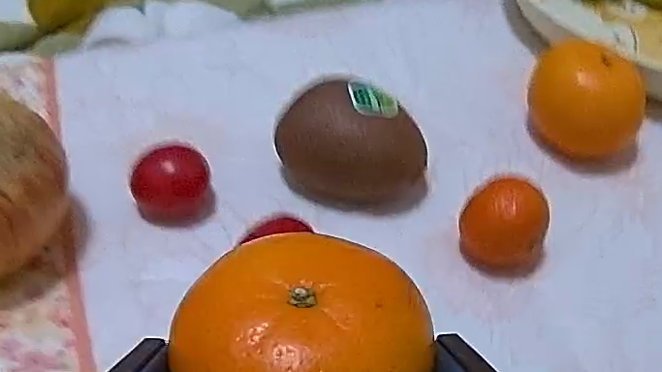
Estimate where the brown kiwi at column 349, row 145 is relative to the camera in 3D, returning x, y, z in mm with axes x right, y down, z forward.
[18, -17, 289]
